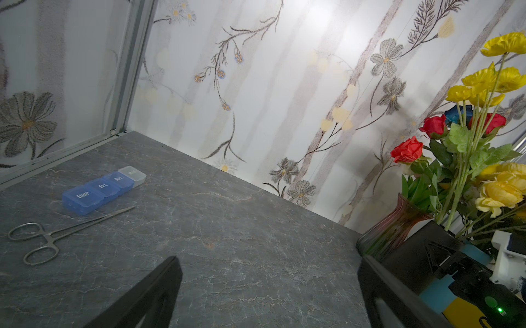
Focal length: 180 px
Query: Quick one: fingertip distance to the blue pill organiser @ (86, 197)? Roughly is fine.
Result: Roughly 307 millimeters.
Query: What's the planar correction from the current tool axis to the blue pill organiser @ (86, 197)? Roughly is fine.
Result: 258 millimeters to the left, 72 millimeters down.
